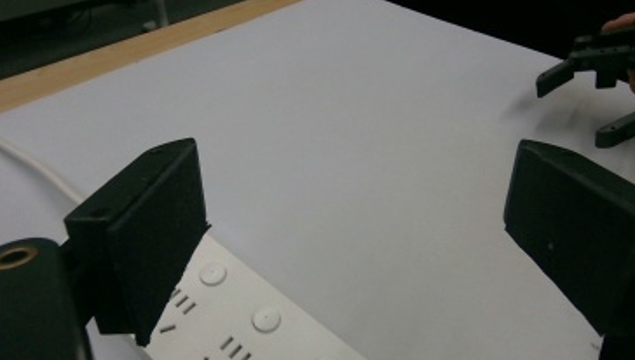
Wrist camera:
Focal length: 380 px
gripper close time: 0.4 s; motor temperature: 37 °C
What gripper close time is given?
The gripper close time is 0.4 s.

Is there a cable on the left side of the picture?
Yes, a white one.

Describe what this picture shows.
Two dark gripper fingers are held open over a pale table surface, with a white power strip and its cable at the lower left and part of another dark gripper at the upper right.

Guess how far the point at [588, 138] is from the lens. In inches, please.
15.4 in

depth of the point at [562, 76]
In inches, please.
14.8 in

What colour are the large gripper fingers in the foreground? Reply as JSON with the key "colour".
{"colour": "black"}

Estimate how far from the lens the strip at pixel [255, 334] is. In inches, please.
7.8 in

